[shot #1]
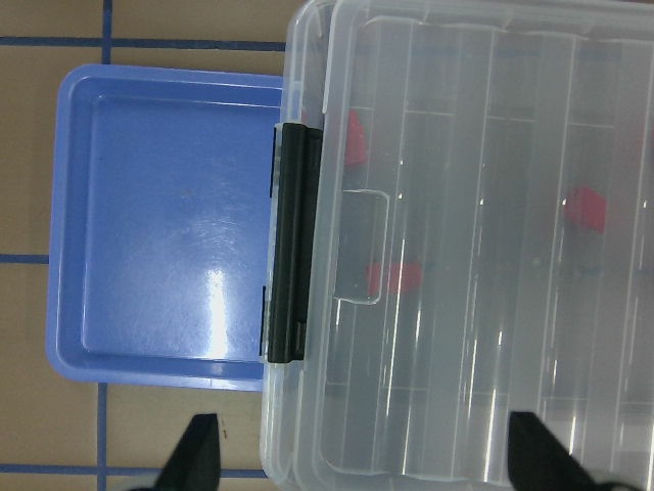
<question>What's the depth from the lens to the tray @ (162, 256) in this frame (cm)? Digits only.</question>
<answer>52.0</answer>
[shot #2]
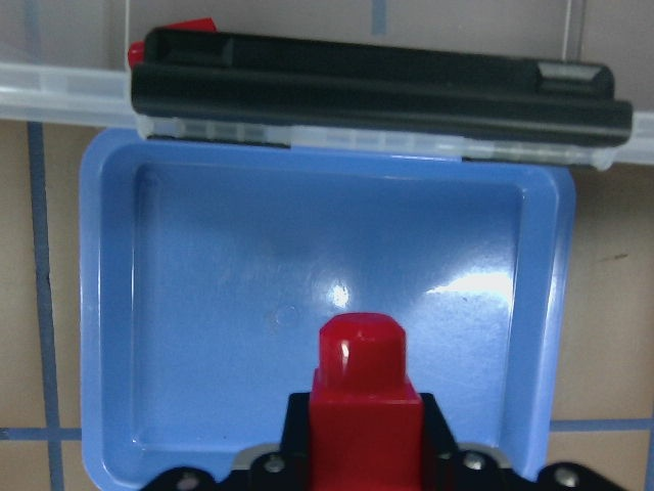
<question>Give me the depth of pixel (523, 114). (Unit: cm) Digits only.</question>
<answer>17.2</answer>
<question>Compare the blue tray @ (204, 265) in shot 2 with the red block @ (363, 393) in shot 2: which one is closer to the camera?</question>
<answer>red block</answer>
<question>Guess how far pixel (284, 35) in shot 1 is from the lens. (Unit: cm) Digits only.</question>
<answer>52.1</answer>
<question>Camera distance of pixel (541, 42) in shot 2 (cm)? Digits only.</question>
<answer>33.9</answer>
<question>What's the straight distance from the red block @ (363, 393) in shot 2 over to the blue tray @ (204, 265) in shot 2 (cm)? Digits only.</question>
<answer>22.9</answer>
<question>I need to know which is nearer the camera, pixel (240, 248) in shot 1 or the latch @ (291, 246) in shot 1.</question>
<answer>latch @ (291, 246) in shot 1</answer>
